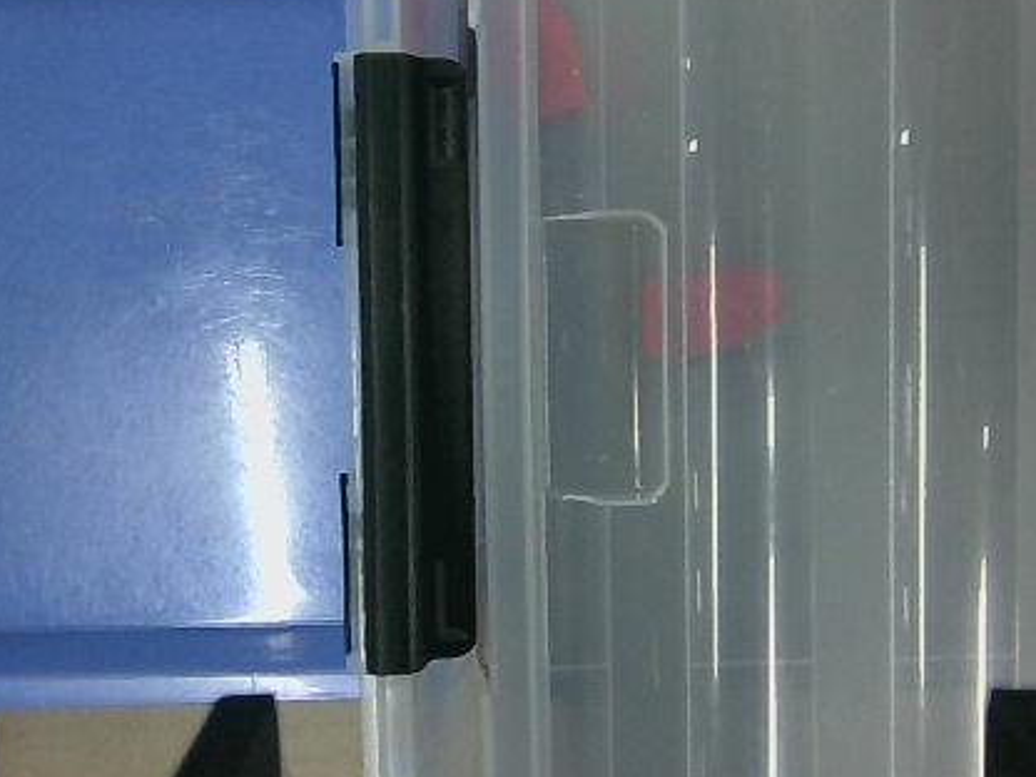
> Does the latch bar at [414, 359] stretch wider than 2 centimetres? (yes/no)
Yes.
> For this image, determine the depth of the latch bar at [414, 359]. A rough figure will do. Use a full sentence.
The depth of the latch bar at [414, 359] is 33 centimetres.
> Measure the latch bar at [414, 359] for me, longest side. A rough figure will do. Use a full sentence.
Lengthwise, the latch bar at [414, 359] comes in at around 18 centimetres.
